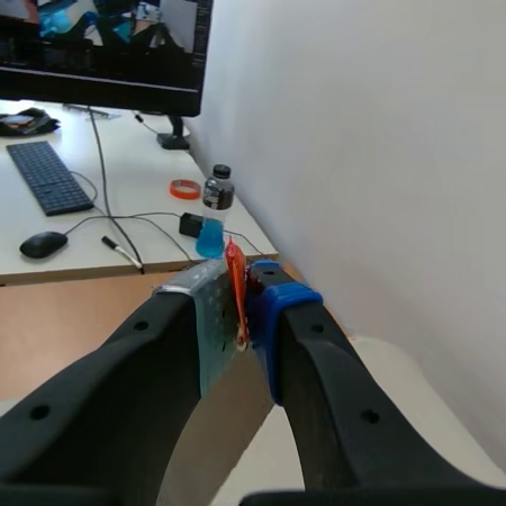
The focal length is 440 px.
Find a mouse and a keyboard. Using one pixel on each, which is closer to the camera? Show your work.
Mouse: at (43, 244), depth ≈ 91.1 cm
Keyboard: at (47, 177), depth ≈ 114.5 cm
Depths: 91.1 < 114.5
Answer: mouse
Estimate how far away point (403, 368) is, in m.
0.581
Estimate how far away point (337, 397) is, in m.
0.069
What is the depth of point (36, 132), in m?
1.346
